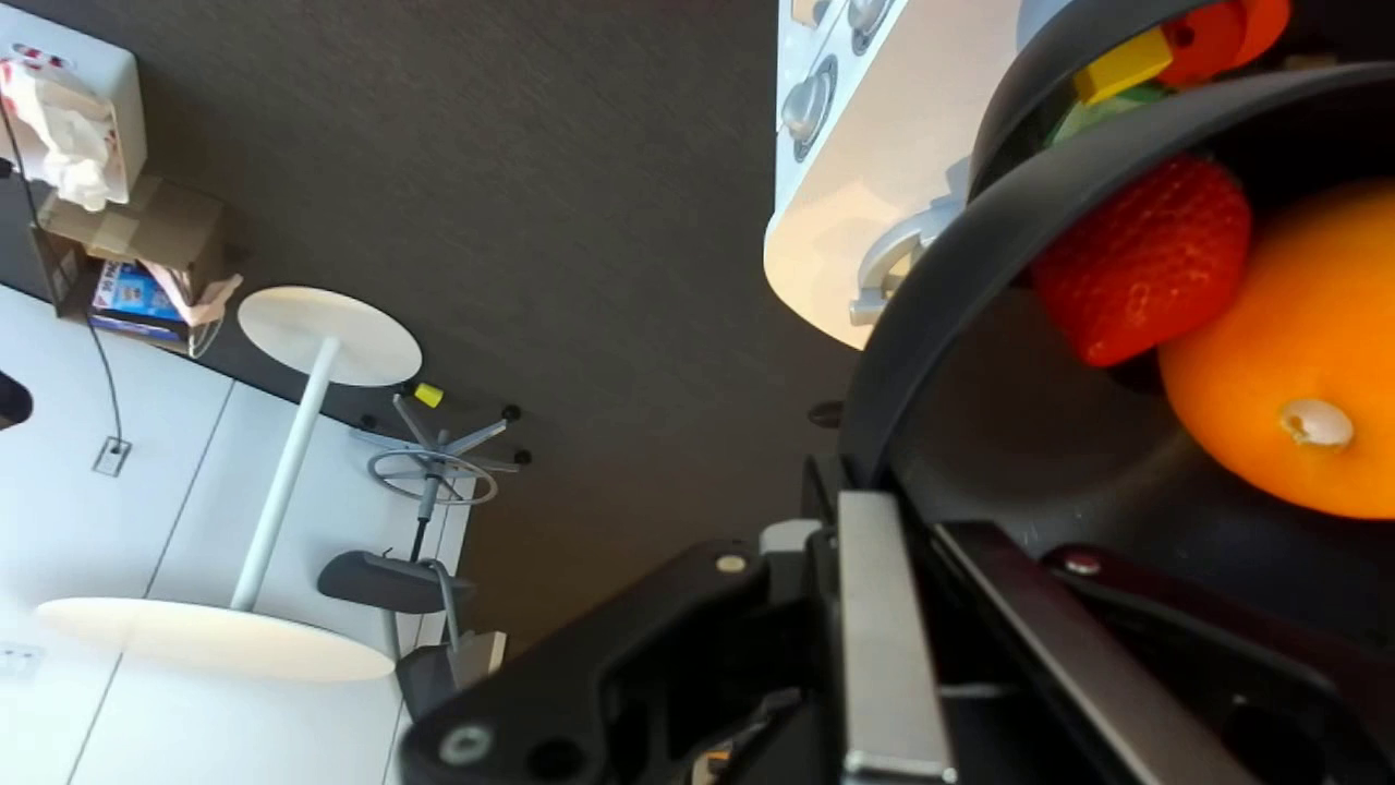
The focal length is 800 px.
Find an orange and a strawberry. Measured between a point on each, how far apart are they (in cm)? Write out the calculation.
Orange: at (1281, 374), depth: about 18.0 cm
Strawberry: at (1136, 276), depth: about 16.8 cm
Gap in the image plane: about 4.4 cm
Depth gap = 18.0 - 16.8 = 1.2 cm
Total distance = sqrt(gap in the image plane^2 + depth gap^2) = sqrt(4.4^2 + 1.2^2) = 4.6 cm
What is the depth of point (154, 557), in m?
2.600
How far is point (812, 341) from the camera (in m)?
2.564
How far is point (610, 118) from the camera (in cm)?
185.3
